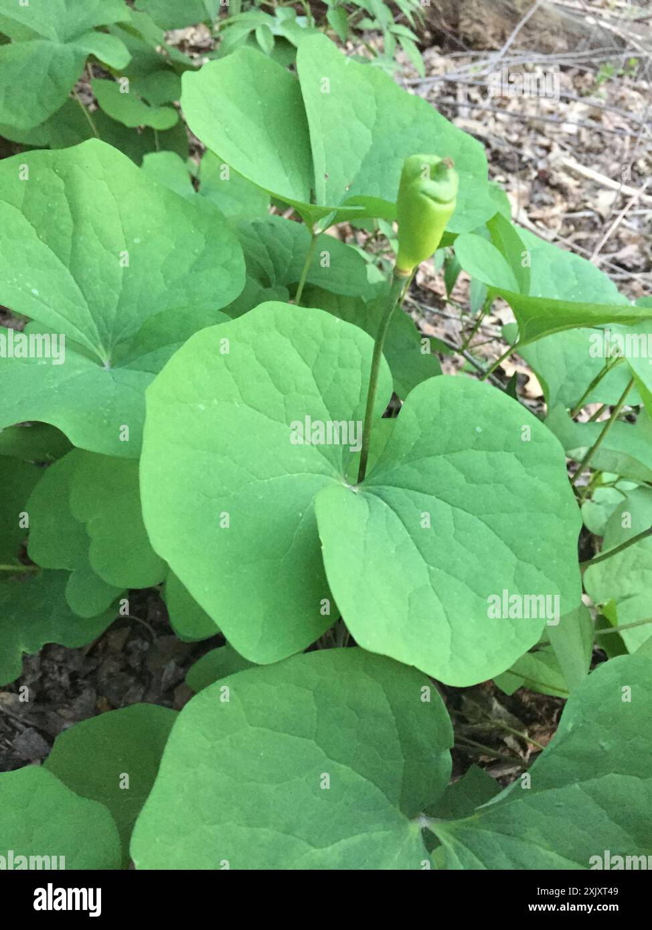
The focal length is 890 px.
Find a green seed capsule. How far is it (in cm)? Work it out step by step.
Pixel: (423, 209)
Edge pixels: (406, 276), (435, 155)
Size in the image = √((435 − 406)² + (276 − 155)²) = 124 px
Actual size ≈ 2.7 cm
Depth = focal length × actual size ÷ size in the image = 890 × 2.7 ÷ 124 = 19.4 cm
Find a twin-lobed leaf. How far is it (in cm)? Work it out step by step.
Pixel: (367, 530)
Edge pixels: (148, 415), (576, 593)
Size in the image = √((576 − 148)² + (593 − 415)²) = 464 px
Actual size ≈ 12.7 cm
Depth = focal length × actual size ÷ size in the image = 890 × 12.7 ÷ 464 = 24.4 cm
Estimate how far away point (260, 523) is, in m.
0.240
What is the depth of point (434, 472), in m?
0.257
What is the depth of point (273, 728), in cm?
24.0
